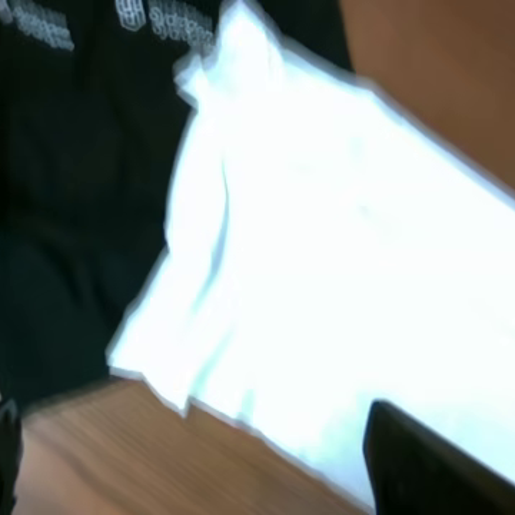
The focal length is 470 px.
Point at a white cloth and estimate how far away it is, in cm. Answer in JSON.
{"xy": [362, 281], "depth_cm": 40.3}
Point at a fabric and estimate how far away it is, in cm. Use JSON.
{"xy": [57, 108], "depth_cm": 39.8}
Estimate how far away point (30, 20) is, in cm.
39.3
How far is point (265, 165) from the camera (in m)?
0.405
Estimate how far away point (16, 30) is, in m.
0.391
